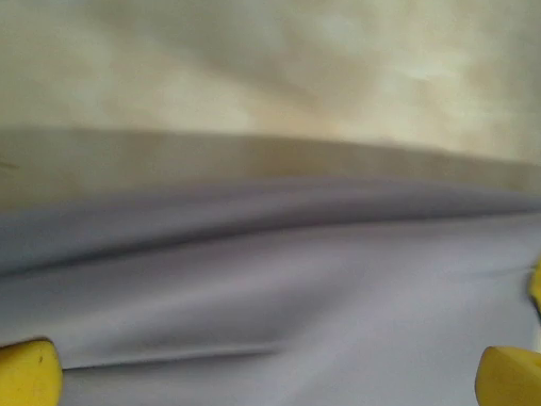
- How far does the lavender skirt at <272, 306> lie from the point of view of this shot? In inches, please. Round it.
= 5
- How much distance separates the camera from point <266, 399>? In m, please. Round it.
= 0.14
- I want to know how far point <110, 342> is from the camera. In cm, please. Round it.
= 10
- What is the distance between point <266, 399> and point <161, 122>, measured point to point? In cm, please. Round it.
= 10
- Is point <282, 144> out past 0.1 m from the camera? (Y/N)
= Y
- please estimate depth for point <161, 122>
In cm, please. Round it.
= 11
